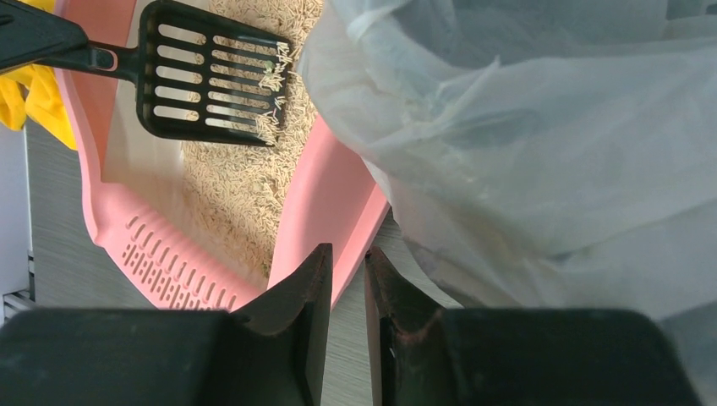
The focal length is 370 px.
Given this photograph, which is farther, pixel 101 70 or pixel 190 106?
pixel 190 106

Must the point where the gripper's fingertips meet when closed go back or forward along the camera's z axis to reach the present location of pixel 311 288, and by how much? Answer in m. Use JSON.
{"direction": "back", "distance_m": 0.053}

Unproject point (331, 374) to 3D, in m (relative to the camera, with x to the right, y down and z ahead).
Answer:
(-0.024, 0.173, 0.379)

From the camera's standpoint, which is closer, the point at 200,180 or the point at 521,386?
the point at 521,386

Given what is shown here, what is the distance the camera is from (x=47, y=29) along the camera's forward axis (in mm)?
230

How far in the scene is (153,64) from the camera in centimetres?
27.2

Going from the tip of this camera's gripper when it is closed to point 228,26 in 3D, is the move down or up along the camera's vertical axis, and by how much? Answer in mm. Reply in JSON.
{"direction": "up", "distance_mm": 161}

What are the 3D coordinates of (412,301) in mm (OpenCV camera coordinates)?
(14, 22, 87)

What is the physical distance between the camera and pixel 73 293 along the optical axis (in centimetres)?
55.7

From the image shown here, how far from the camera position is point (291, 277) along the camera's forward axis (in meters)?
0.105

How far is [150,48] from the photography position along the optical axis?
0.267 meters

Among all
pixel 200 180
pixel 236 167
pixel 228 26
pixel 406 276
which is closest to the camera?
pixel 228 26

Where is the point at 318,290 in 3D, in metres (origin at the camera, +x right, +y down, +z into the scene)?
(-0.009, 0.022, 0.097)

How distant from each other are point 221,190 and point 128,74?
15.0 cm

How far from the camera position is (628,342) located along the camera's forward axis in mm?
32

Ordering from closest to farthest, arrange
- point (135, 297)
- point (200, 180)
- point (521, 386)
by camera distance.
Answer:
point (521, 386), point (200, 180), point (135, 297)

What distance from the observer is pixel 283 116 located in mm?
336

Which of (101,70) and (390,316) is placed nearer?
(390,316)

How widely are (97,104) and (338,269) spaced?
0.251 meters

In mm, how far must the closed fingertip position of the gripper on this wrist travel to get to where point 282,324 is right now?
82

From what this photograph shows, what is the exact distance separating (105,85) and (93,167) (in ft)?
0.244

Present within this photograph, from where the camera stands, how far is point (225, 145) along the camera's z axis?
14.74 inches

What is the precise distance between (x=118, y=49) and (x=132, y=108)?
0.100m

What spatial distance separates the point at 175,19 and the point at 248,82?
2.88 inches

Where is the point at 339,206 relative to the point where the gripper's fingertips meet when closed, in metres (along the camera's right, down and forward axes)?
(-0.006, -0.019, 0.070)

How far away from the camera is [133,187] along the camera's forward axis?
36.8cm

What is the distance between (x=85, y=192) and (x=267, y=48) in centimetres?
21.7
